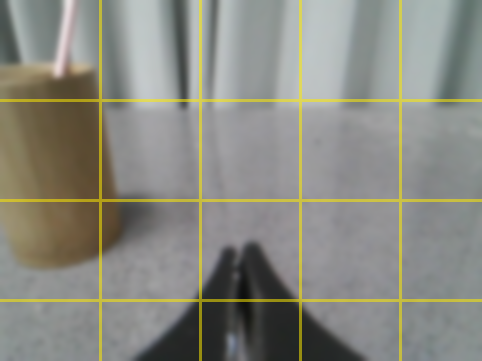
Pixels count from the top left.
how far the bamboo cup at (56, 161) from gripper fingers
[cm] 16.5 cm.
